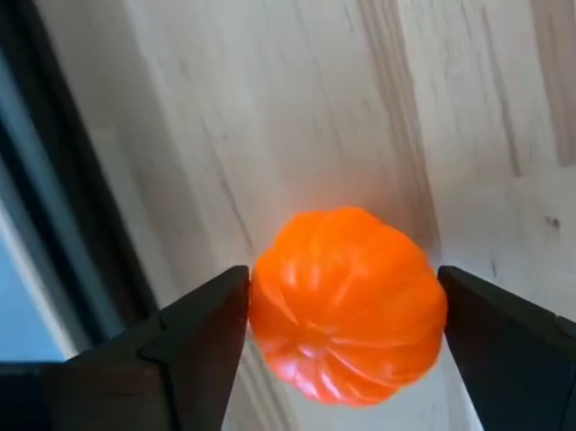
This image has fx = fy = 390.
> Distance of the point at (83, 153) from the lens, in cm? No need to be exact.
12 centimetres
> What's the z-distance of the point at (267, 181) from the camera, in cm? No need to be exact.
12 centimetres
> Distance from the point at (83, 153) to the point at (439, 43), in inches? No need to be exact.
4 inches
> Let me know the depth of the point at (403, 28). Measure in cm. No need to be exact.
10 centimetres
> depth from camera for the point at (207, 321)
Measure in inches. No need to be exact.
3 inches
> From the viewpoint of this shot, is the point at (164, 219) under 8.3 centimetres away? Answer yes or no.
No
